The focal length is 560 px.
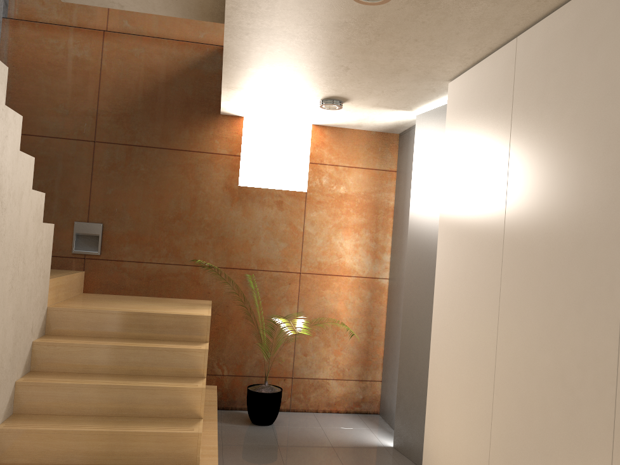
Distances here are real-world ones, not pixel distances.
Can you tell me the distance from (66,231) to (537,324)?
373cm

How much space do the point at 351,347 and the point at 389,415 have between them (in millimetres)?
650

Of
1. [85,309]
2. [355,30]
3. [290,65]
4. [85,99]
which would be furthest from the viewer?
[85,99]

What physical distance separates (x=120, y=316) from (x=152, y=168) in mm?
1501

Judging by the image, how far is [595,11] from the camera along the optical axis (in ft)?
6.98

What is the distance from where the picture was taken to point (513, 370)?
2.49 metres

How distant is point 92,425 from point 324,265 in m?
2.45

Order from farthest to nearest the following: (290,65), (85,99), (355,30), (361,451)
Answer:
(85,99)
(361,451)
(290,65)
(355,30)

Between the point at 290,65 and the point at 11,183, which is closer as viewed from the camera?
the point at 11,183

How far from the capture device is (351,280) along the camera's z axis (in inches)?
197

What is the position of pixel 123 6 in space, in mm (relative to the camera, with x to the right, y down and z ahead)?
(-1145, -1387, 3453)

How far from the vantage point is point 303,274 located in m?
4.93

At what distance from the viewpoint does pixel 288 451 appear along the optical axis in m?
3.95

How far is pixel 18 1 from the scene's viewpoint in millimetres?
4672

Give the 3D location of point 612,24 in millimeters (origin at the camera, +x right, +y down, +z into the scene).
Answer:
(1084, -747, 2030)

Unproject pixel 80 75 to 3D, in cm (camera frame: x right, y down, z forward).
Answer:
(-190, -130, 465)

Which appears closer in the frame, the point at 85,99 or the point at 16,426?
the point at 16,426

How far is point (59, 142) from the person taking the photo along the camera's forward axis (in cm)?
461

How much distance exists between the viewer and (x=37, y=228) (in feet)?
10.9

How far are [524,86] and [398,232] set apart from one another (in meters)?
2.39

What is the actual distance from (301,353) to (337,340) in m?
0.34

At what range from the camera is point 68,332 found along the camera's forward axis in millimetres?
3657

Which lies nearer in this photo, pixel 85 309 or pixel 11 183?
pixel 11 183
